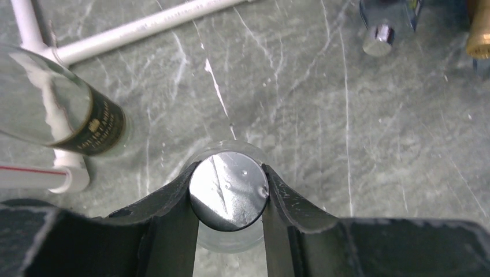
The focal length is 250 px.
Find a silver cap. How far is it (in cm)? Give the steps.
Location: (229, 186)
Edge pixels: (222, 151), (235, 230)
Span in pixels = √((235 − 222)² + (230 − 151)²) = 80 px
Physical span ≈ 3.5 cm
Depth = focal length × physical span / span in pixels = 250 × 3.5 / 80 = 10.9 cm
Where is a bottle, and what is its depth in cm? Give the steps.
Location: (60, 115)
Edge pixels: (47, 145), (70, 71)
Span in pixels = √((70 − 47)² + (145 − 71)²) = 77 px
Physical span ≈ 7.7 cm
Depth = focal length × physical span / span in pixels = 250 × 7.7 / 77 = 25.0 cm
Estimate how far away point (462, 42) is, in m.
0.393
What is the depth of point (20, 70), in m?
0.198
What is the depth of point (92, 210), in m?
0.343
